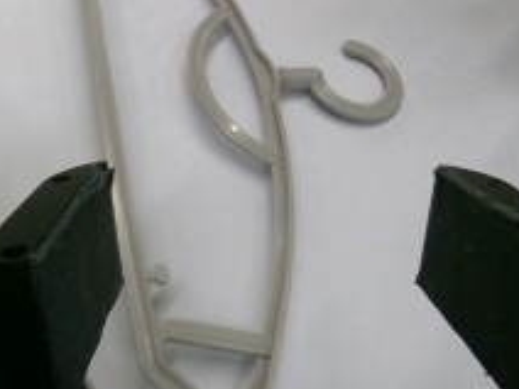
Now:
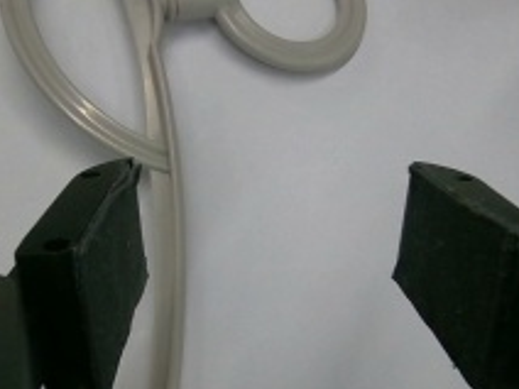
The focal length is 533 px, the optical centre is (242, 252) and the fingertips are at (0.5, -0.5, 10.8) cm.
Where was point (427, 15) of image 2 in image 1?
[444, 94]
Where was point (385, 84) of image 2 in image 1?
[417, 132]
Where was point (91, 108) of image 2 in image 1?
[237, 128]
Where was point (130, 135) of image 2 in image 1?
[260, 145]
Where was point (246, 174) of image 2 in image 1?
[329, 176]
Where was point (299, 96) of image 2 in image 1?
[361, 137]
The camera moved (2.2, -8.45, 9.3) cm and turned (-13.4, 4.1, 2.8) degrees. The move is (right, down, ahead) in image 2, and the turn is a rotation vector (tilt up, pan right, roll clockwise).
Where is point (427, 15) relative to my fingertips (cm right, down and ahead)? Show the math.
In image 1: (444, 94)
Lens distortion: small
Corrected for the turn = (444, 94) rotated by (13.4, -4.1, -2.8) degrees = (408, -58)
Parallax in y = -58 − 15 = -73 px
Pixels from centre = -58 − 252 = -310 px
Depth = (focal length × move down − pixels from centre × move ahead) ÷ parallax = (533 × (-8.45) − (-310) × 9.3) ÷ (-73) = (-4503.85 − (-2883)) ÷ (-73) = -1620.85 ÷ (-73) = 22.2 cm
Right of the camera = (x − centre x) × depth ÷ focal length = (427 − 242) × 22.2 ÷ 533 = 7.7 cm
Down from the camera = (y − centre y) × depth ÷ focal length = (15 − 252) × 22.2 ÷ 533 = -9.9 cm
From the fingertips = (right, down, depth) − fingertips = (7.7, -9.9, 22.2) − (0.5, -0.5, 10.8) = (7.2, -9.4, 11.4) cm
If I closed now, would that point be between the fingertips? no
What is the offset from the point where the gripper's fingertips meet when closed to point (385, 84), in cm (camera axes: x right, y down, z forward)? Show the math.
In image 1: (417, 132)
Lens distortion: small
Corrected for the turn = (417, 132) rotated by (13.4, -4.1, -2.8) degrees = (379, -13)
Parallax in y = -13 − 84 = -97 px
Pixels from centre = -13 − 252 = -265 px
Depth = (focal length × move down − pixels from centre × move ahead) ÷ parallax = (533 × (-8.45) − (-265) × 9.3) ÷ (-97) = (-4503.85 − (-2464.5)) ÷ (-97) = -2039.35 ÷ (-97) = 21.0 cm
Right of the camera = (x − centre x) × depth ÷ focal length = (385 − 242) × 21.0 ÷ 533 = 5.6 cm
Down from the camera = (y − centre y) × depth ÷ focal length = (84 − 252) × 21.0 ÷ 533 = -6.6 cm
From the fingertips = (right, down, depth) − fingertips = (5.6, -6.6, 21.0) − (0.5, -0.5, 10.8) = (5.1, -6.1, 10.2) cm
If I closed now, would that point be between the fingertips? no
